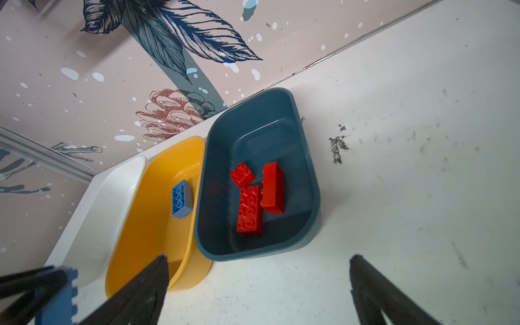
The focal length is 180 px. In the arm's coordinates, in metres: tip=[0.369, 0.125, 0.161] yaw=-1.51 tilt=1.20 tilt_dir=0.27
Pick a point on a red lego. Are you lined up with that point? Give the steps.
Red lego: at (271, 203)
Where the gripper would land if it went straight down: (322, 290)
Offset right in the picture: about -0.038 m
Offset up in the picture: about 0.088 m
Picture right, in the arm's axes = (cos(yaw), sin(yaw)) = (cos(-1.51), sin(-1.51)) = (0.061, -0.998)
Picture up, in the arm's axes = (-sin(yaw), cos(yaw)) = (0.998, 0.061)
Move = offset right * picture right + offset up * picture up = -0.038 * (0.061, -0.998) + 0.088 * (0.998, 0.061) = (0.086, 0.043) m
New position = tip + move = (0.369, 0.125) + (0.086, 0.043) = (0.455, 0.168) m
Length of the move = sqrt(0.086^2 + 0.043^2) = 0.096 m
Lined up (within 0.02 m)? 0.096 >= 0.02, so no
